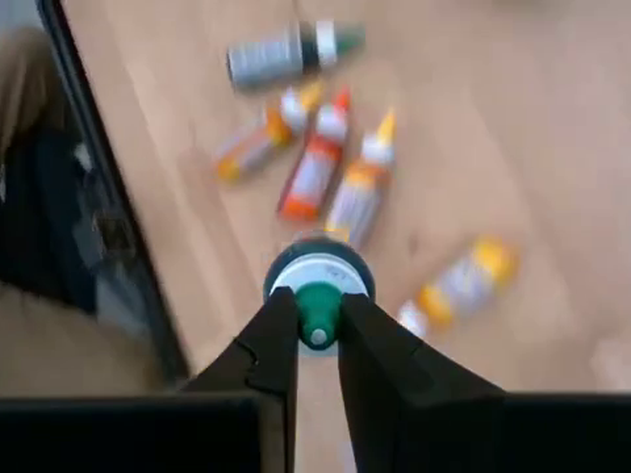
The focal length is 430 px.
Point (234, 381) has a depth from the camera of 61 millimetres.
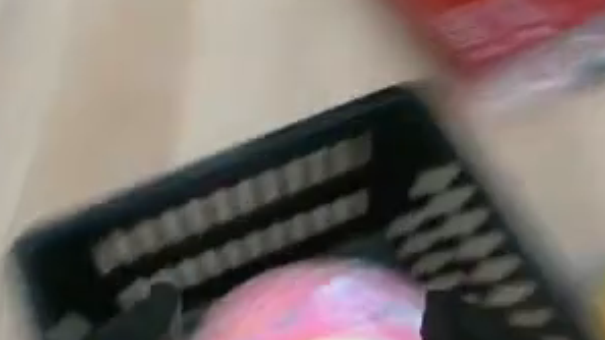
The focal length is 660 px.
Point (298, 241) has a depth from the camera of 185 millimetres.
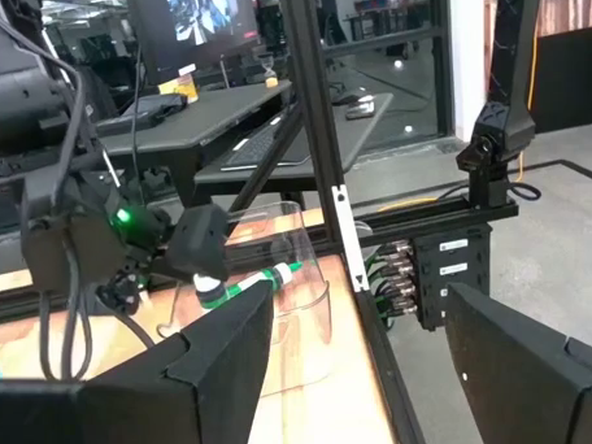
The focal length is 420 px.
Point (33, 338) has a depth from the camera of 623 millimetres.
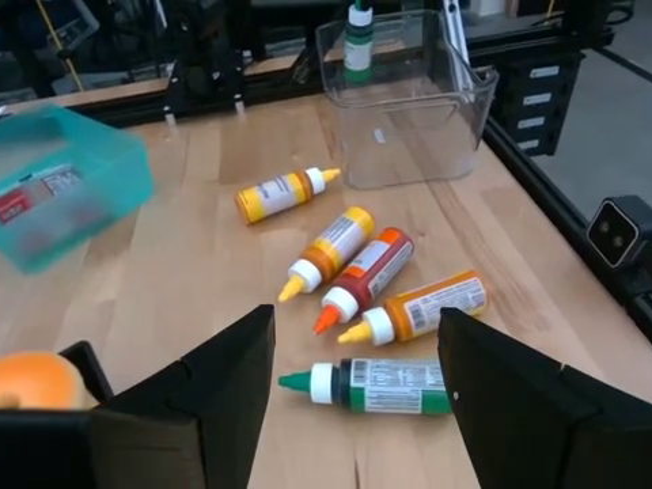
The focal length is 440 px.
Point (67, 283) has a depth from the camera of 434 millimetres.
